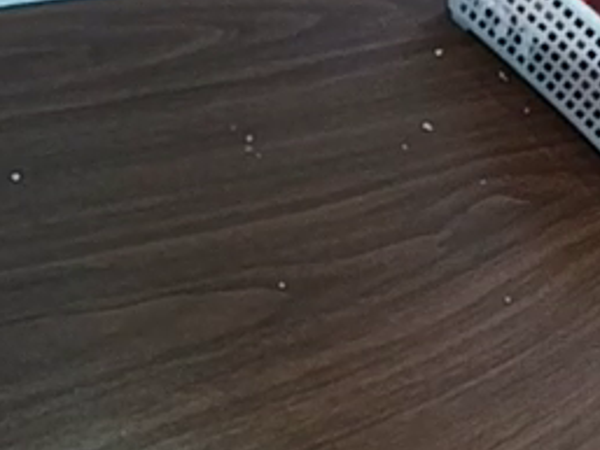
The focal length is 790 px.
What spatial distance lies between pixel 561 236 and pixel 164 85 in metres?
0.286

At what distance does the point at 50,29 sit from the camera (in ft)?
1.532

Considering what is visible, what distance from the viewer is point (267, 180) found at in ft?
1.508

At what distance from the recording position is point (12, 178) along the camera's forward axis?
1.307ft

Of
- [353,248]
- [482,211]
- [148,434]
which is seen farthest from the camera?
[482,211]

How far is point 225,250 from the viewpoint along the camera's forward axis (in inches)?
16.62

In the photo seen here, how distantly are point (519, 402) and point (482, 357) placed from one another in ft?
0.112

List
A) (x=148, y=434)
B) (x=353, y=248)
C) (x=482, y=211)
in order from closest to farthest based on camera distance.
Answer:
(x=148, y=434), (x=353, y=248), (x=482, y=211)

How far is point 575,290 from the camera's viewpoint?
502 millimetres

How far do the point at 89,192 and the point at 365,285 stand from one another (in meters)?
0.161

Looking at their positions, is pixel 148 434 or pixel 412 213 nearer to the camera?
pixel 148 434

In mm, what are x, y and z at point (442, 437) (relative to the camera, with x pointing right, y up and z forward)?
(77, -113, 404)

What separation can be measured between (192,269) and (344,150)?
14.1 centimetres

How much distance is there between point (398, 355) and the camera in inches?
16.68

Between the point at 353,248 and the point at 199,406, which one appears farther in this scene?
the point at 353,248

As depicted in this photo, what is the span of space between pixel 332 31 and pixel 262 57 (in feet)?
0.234

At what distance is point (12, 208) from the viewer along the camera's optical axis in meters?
0.388

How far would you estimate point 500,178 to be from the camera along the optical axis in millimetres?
536

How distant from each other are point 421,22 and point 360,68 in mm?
98

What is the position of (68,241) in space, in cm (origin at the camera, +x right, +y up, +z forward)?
(-11.8, -0.9, 38.9)

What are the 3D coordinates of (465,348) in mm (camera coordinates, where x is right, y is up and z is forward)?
(96, -71, 443)

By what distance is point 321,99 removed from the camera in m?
0.516
